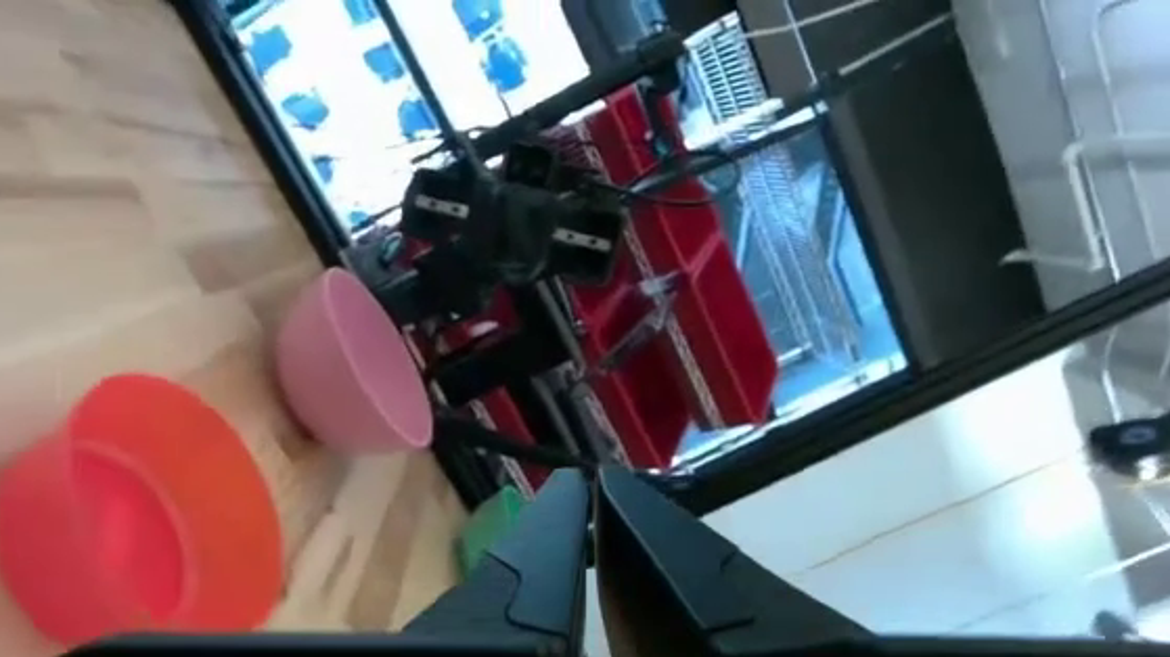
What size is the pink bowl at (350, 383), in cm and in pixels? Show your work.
Actual size ≈ 13.0 cm
Edges: (304, 289), (384, 450)
Size in pixels = √((384 - 304)² + (450 - 289)²) = 180 px
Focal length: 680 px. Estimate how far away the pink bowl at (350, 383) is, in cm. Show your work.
Depth = focal length · actual size / size in pixels = 680 · 13.0 / 180 = 49.1 cm
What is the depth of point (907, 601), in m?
3.10
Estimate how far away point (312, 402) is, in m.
0.48
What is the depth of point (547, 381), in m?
1.25
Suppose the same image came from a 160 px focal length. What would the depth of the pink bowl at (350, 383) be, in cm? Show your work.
Depth = focal length · actual size / size in pixels = 160 · 13.0 / 180 = 11.6 cm
